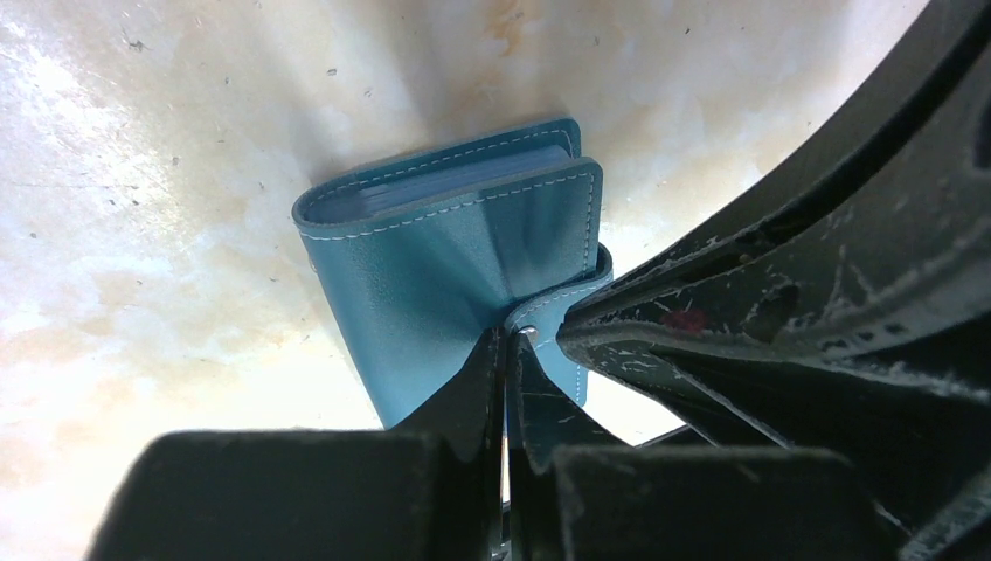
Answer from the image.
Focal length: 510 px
Does the wallet at (449, 234) lie closer than 0.9 inches to the tips of the claw? (yes/no)
Answer:
No.
